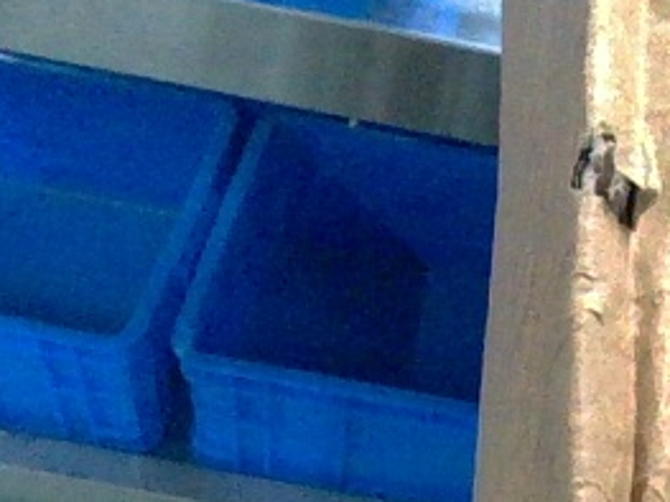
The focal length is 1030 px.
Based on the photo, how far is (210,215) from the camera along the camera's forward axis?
963mm

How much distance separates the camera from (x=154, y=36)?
0.594 metres

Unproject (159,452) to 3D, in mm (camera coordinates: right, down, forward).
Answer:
(-159, 184, 951)

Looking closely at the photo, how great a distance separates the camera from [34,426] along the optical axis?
0.953 meters

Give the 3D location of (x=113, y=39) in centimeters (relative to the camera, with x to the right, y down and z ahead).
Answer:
(-11.7, -11.2, 60.3)

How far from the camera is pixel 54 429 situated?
3.117 ft

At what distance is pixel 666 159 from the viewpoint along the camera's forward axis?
3.28 inches

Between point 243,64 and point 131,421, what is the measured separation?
16.87 inches

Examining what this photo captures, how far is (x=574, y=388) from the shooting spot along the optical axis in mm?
76

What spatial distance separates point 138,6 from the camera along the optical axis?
1.911ft

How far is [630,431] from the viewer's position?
0.244 ft

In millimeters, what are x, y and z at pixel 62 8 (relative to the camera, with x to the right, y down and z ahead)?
(-141, -125, 594)

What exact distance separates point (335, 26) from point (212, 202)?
1.417 ft

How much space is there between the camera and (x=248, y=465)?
933 mm
